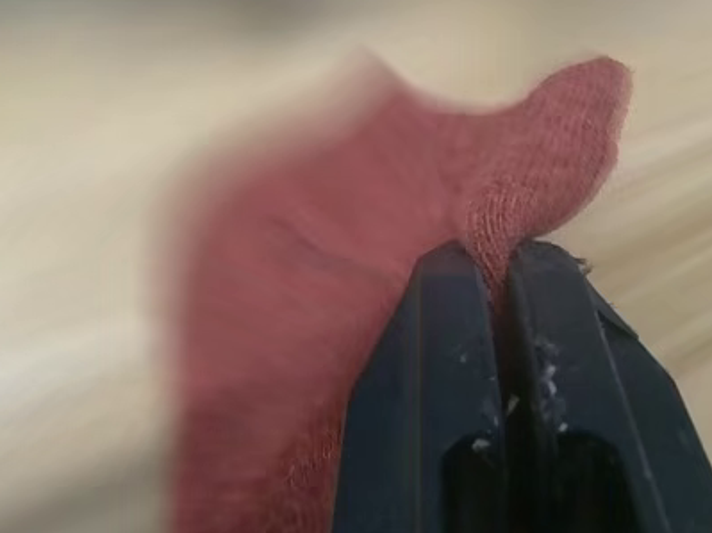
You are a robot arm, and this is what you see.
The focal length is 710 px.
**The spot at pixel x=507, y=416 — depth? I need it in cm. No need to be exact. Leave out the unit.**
7

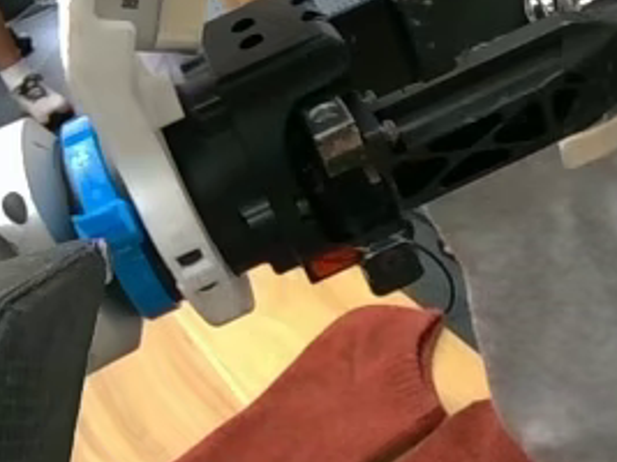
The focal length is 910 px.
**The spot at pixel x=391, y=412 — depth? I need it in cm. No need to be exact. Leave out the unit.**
44

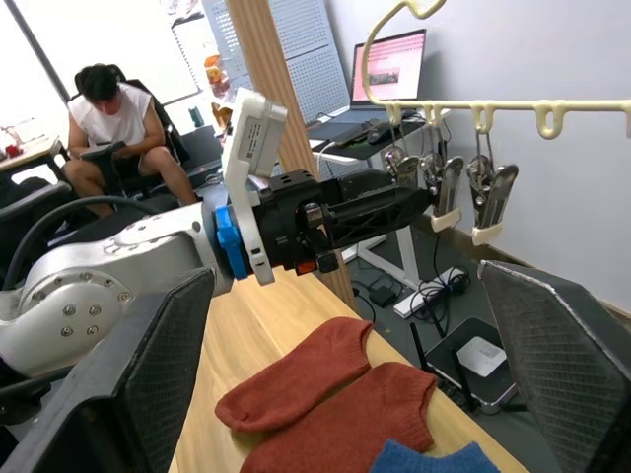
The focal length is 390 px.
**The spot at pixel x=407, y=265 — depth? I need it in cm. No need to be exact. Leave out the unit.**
137

